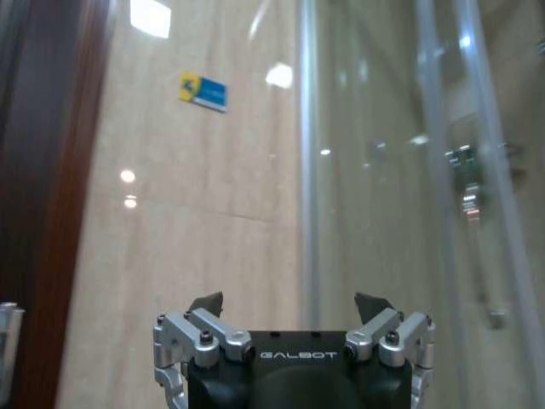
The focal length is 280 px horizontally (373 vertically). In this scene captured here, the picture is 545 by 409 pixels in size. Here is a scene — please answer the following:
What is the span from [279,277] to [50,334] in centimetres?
47.9

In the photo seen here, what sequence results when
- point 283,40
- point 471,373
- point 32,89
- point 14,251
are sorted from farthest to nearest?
point 283,40
point 32,89
point 14,251
point 471,373

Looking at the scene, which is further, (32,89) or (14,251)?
(32,89)

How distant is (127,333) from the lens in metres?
0.563

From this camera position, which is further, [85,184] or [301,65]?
[301,65]

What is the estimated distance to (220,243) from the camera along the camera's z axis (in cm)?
66.8

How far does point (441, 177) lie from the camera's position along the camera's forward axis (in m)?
0.485

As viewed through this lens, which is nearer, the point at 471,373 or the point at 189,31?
the point at 471,373

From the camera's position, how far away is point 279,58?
851 mm

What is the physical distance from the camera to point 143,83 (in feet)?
2.275

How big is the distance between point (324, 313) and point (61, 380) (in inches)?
21.87

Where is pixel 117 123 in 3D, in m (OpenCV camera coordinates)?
(-0.375, -0.150, 0.653)

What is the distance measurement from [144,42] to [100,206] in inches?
13.42

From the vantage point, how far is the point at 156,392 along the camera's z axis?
0.564 meters

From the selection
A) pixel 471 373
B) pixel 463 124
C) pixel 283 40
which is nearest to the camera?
pixel 471 373

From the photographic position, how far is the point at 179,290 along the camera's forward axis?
2.004ft

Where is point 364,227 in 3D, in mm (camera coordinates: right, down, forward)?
(222, 38, 697)

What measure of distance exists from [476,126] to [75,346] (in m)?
0.776

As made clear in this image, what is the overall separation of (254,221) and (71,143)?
42.7 centimetres

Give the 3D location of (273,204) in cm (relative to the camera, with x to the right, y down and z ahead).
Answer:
(-0.5, -0.8, 74.5)

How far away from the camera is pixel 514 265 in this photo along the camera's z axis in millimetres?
382

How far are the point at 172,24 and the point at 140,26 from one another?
0.083 metres

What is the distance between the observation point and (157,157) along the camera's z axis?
672 millimetres
